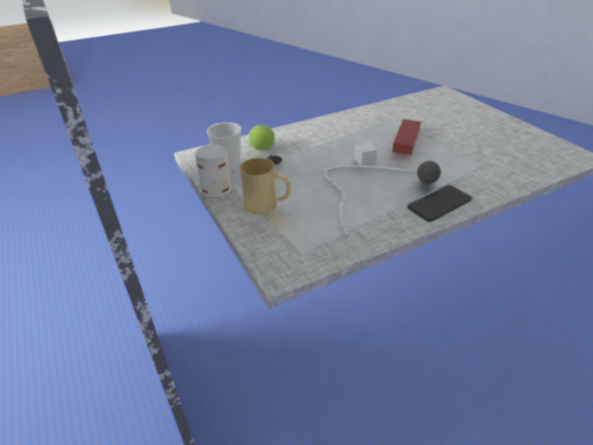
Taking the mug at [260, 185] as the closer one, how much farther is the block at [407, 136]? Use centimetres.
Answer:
27.1 centimetres
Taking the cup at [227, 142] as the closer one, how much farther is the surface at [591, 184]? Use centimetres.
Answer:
123.1 centimetres
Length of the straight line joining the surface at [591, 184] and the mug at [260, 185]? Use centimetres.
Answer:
213.7 centimetres
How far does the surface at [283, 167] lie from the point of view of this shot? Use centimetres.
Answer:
115.9 centimetres
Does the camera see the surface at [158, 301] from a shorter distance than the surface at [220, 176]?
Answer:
no
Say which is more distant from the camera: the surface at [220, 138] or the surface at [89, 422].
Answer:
the surface at [89, 422]
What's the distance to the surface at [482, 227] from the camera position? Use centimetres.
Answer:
205.0 centimetres
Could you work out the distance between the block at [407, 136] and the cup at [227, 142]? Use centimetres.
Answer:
50.2 centimetres
